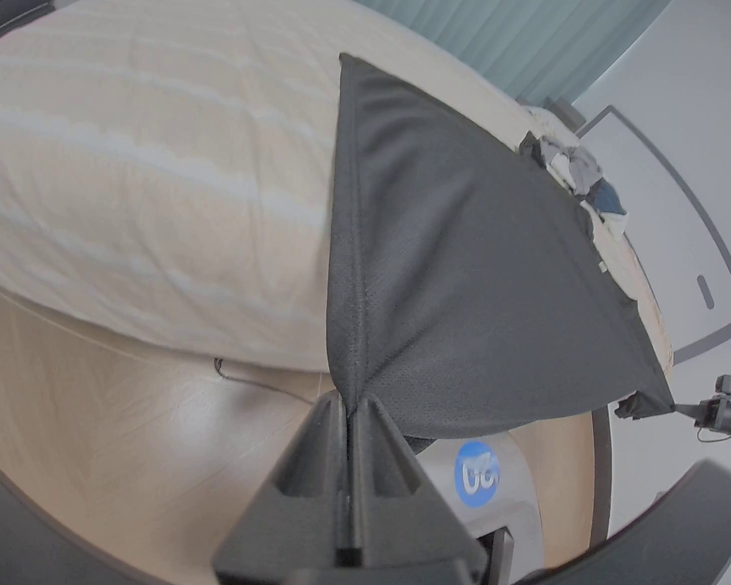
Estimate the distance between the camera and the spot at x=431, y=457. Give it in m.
0.298
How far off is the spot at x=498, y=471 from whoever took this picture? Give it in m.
0.335
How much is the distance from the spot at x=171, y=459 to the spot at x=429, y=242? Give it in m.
0.503
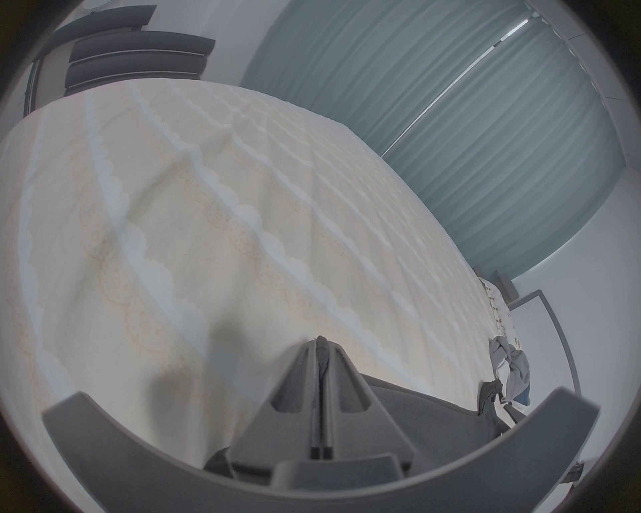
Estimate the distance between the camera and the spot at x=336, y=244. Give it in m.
0.173
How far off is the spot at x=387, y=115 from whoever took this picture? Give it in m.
1.062
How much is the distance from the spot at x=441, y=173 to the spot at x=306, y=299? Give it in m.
1.530
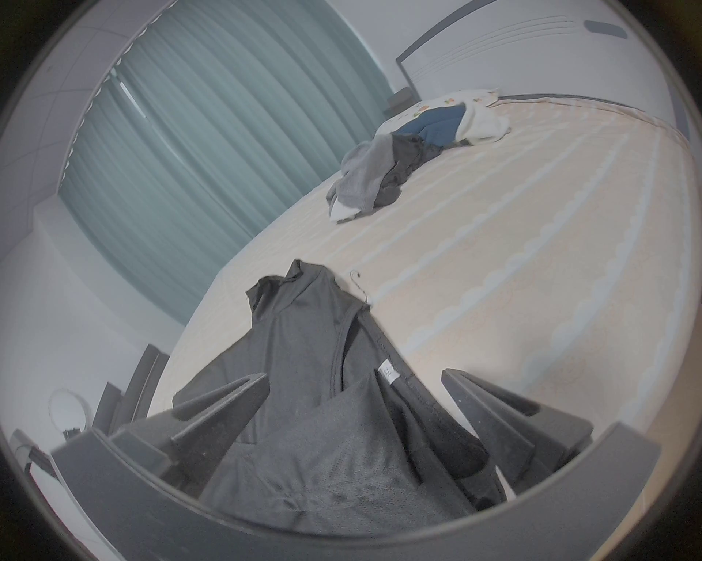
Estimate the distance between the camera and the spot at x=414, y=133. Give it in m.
0.385
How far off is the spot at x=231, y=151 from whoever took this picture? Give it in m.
1.174
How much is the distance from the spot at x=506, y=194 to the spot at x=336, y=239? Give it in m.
0.302
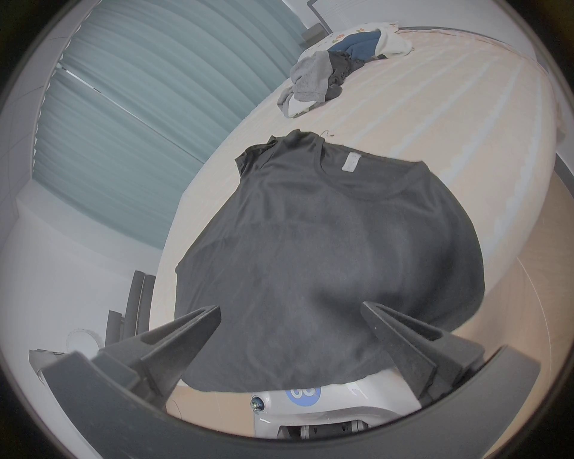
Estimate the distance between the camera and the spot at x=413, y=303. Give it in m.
0.099
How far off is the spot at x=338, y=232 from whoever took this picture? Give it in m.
0.172
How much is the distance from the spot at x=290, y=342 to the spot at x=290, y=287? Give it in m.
0.064
